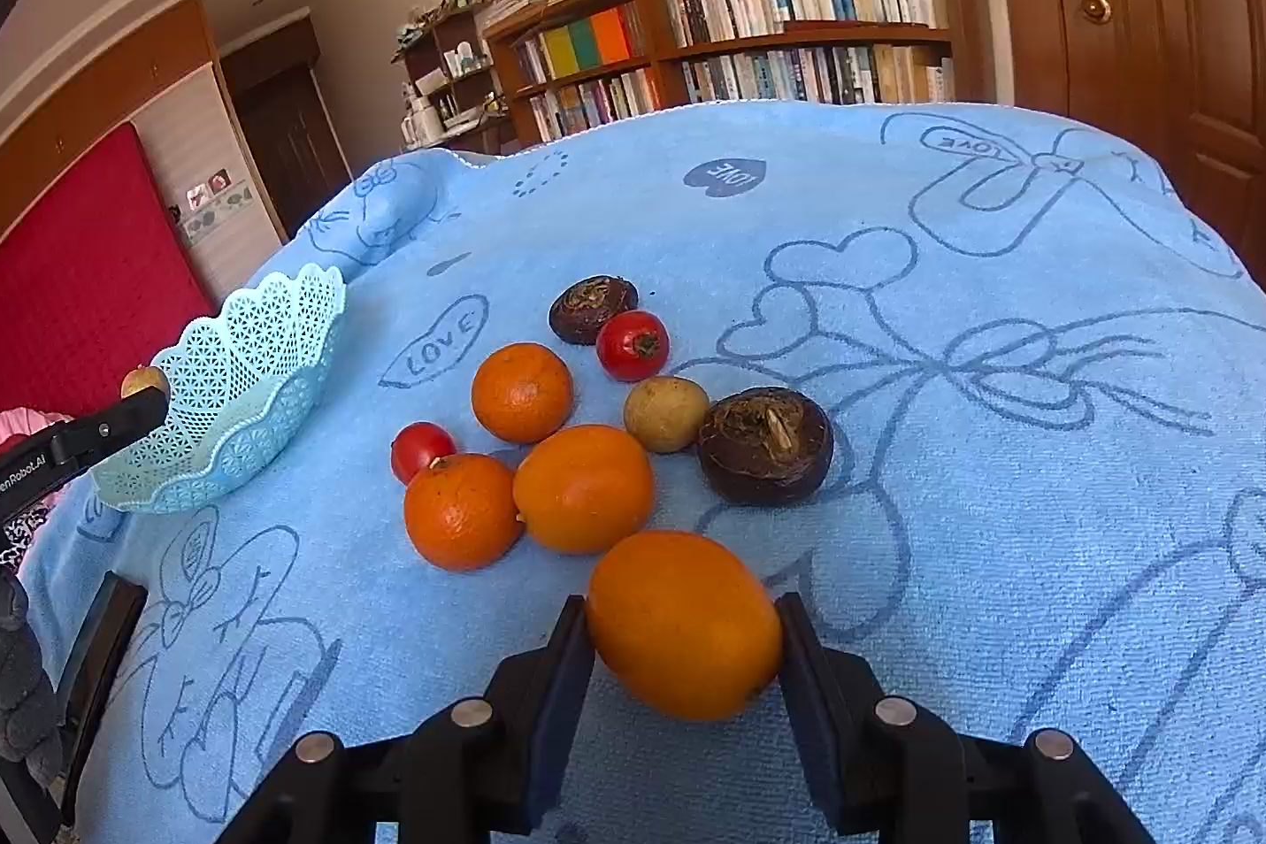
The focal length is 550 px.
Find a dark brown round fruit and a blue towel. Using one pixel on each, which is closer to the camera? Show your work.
Dark brown round fruit: pixel (764, 442), depth ≈ 15.0 cm
Blue towel: pixel (1098, 506), depth ≈ 12.8 cm
Comparison: 12.8 < 15.0
Closer to the camera: blue towel
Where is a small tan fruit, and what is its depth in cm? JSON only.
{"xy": [666, 410], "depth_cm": 17.3}
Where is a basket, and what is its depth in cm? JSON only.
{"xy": [248, 371], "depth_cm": 30.8}
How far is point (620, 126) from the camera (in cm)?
46.4
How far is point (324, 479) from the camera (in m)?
0.222
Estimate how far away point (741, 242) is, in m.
0.275
